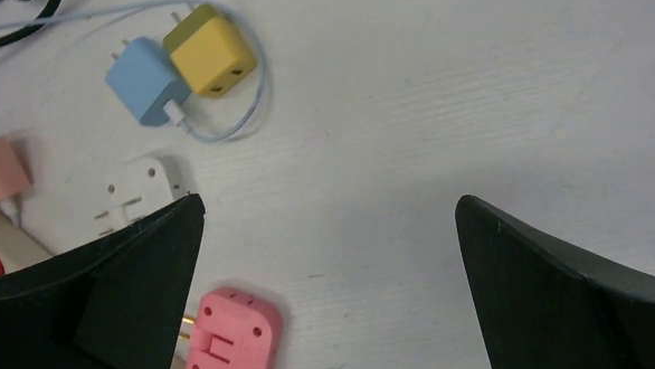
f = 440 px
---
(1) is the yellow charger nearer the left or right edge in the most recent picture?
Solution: Left
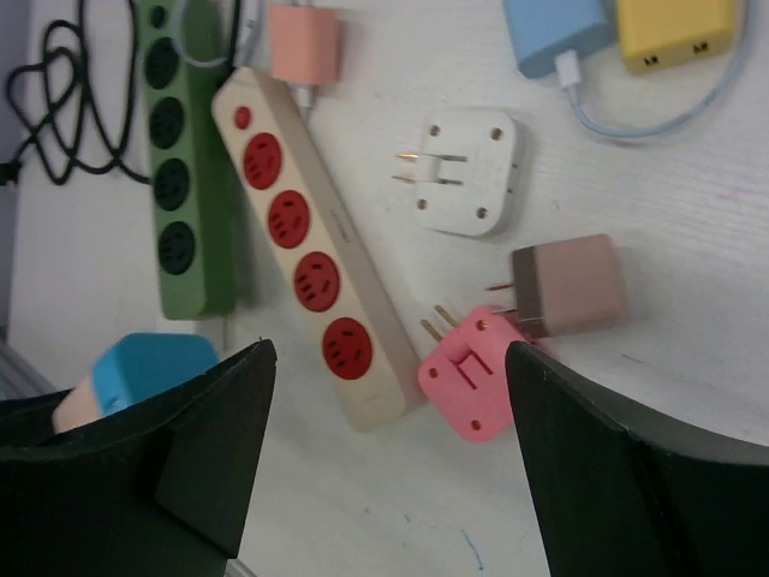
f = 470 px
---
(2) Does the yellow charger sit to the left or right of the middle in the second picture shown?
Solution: Right
